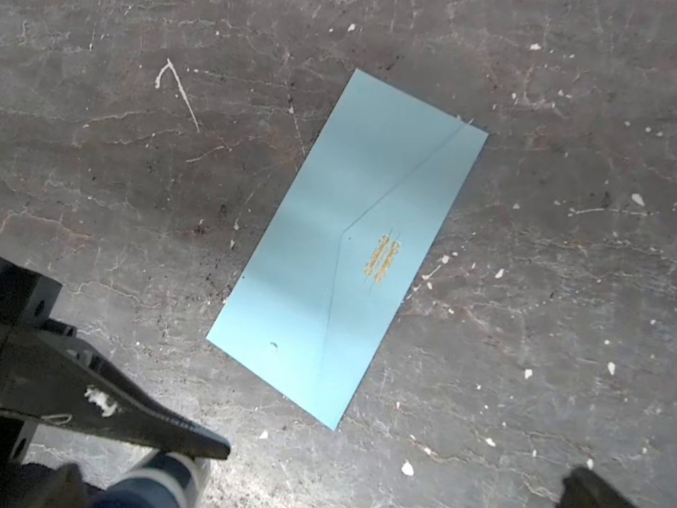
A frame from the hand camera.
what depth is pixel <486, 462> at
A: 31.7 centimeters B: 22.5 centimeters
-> A
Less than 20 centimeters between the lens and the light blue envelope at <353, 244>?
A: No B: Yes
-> A
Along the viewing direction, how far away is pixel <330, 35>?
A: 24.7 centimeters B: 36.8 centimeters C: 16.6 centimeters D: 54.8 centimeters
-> B
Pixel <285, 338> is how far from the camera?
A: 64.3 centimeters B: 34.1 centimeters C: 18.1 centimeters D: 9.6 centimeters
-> B
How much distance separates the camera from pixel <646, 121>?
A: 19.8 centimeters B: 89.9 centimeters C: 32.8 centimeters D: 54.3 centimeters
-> C
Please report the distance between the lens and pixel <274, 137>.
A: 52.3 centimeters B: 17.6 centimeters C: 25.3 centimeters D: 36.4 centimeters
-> D
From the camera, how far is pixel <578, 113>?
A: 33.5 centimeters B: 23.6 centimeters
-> A
